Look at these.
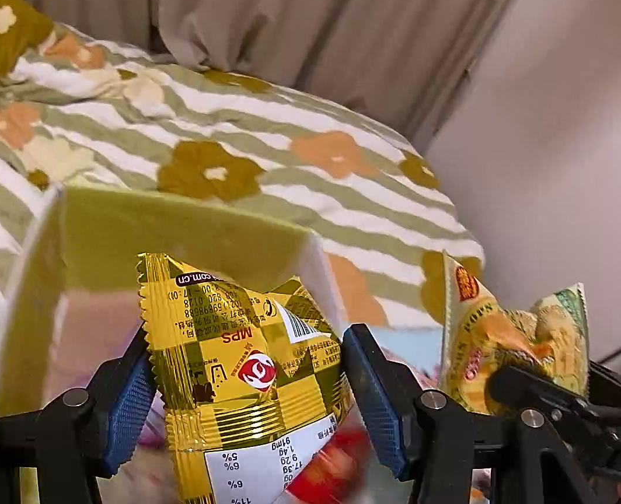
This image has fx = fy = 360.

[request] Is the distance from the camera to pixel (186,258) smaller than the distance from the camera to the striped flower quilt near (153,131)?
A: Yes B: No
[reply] A
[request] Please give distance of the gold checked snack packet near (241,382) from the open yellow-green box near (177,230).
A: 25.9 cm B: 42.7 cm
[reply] A
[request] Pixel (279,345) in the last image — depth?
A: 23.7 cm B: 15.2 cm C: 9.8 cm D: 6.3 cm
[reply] C
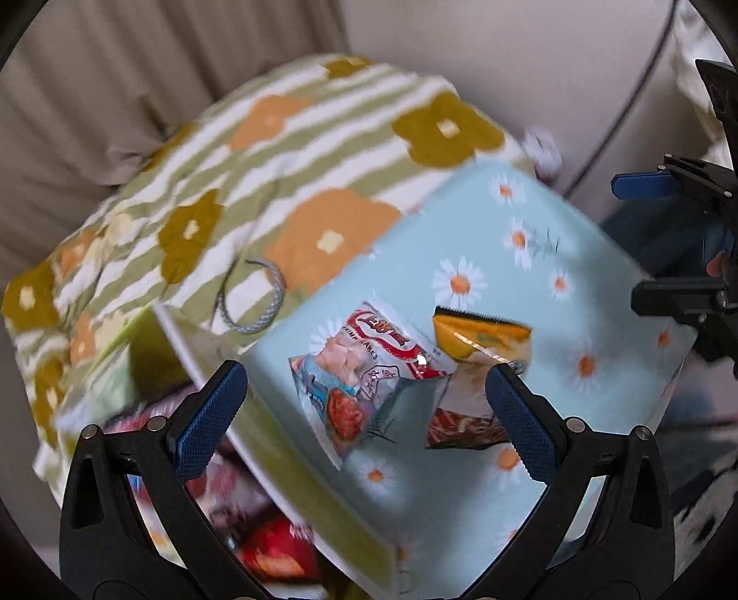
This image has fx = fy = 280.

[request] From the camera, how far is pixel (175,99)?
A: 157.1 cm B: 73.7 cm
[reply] B
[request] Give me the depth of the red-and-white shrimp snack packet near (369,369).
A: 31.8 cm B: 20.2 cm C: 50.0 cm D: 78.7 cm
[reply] B
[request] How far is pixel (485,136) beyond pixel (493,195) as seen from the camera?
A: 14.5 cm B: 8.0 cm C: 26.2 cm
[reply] C
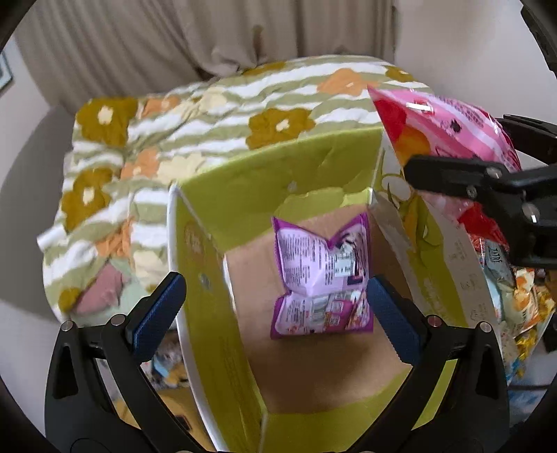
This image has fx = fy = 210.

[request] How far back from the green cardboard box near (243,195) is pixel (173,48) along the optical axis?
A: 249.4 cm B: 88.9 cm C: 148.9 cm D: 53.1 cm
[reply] D
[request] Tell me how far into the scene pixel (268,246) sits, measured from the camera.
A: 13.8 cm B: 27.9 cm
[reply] B
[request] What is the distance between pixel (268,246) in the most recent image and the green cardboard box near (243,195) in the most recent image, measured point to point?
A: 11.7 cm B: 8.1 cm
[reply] B
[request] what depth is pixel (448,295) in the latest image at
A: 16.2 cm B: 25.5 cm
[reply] A
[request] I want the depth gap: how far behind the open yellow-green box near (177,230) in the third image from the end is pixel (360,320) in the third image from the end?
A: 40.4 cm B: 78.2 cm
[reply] A
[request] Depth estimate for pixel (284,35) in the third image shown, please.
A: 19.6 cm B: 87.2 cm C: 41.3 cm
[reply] B
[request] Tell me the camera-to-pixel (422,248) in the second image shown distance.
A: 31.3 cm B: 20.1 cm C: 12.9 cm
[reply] A
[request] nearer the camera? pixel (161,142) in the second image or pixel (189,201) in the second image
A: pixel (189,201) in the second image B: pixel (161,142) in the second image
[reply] A
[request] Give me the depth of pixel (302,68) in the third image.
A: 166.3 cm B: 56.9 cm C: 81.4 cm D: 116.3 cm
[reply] C
